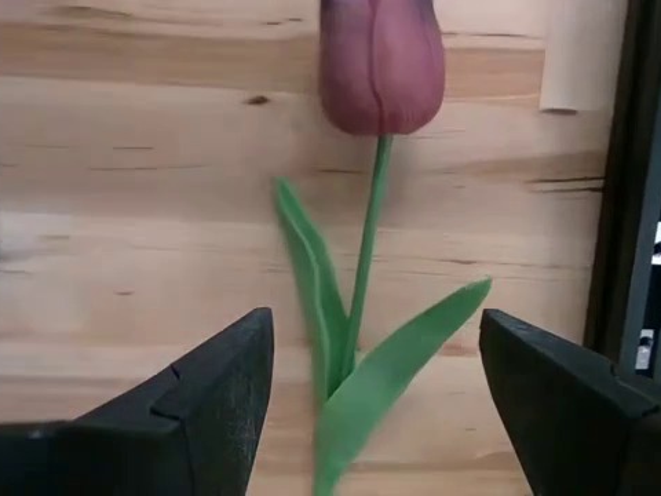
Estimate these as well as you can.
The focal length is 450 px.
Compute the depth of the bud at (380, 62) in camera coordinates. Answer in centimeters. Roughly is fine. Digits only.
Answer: 11
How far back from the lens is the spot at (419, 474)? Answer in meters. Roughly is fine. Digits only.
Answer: 0.17
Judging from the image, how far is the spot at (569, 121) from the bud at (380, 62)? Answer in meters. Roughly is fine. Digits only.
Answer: 0.08
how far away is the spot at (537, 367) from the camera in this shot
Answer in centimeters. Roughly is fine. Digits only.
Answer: 8
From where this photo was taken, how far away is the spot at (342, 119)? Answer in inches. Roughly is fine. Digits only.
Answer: 5
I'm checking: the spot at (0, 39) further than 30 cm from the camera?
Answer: No
